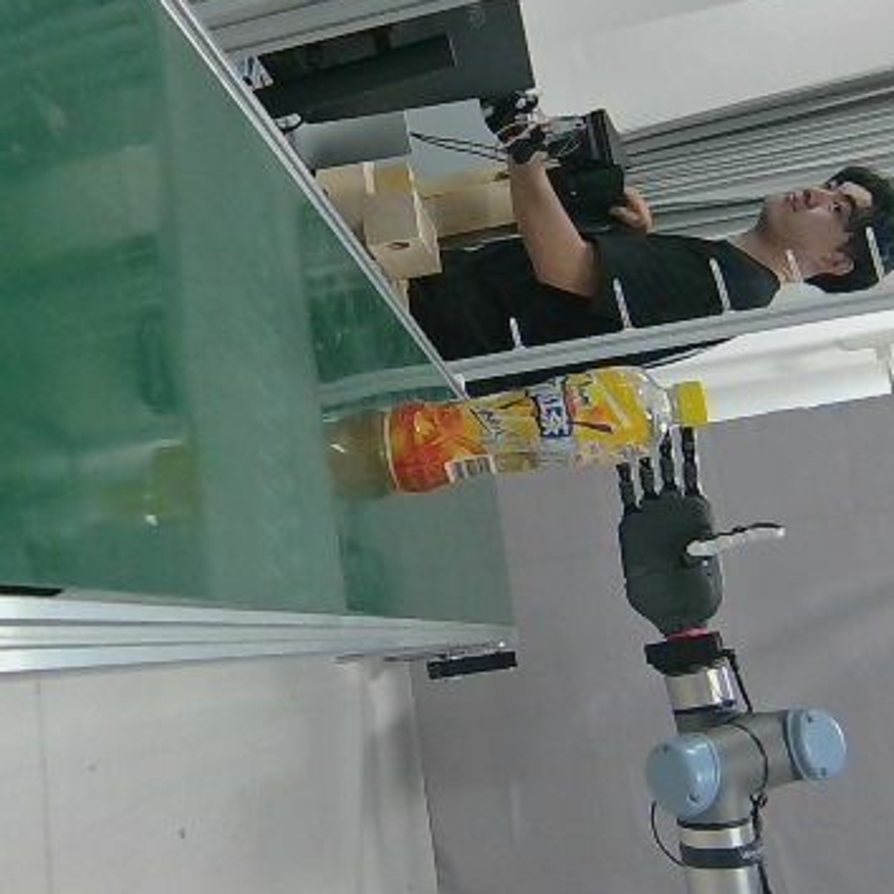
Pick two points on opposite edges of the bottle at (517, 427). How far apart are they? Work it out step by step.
True size ≈ 6.0 cm
Edges: (511, 391), (525, 468)
Apparent size = sqrt((525 - 511)^2 + (468 - 391)^2) = 78 px
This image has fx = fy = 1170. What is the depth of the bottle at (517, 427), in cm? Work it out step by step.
Depth = focal length * true size / apparent size = 1170 * 6.0 / 78 = 90.0 cm
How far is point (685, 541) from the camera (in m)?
1.331
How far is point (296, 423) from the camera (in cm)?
57.8
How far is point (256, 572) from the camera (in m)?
0.474
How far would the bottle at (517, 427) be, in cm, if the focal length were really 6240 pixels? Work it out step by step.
Depth = focal length * true size / apparent size = 6240 * 6.0 / 78 = 480.0 cm
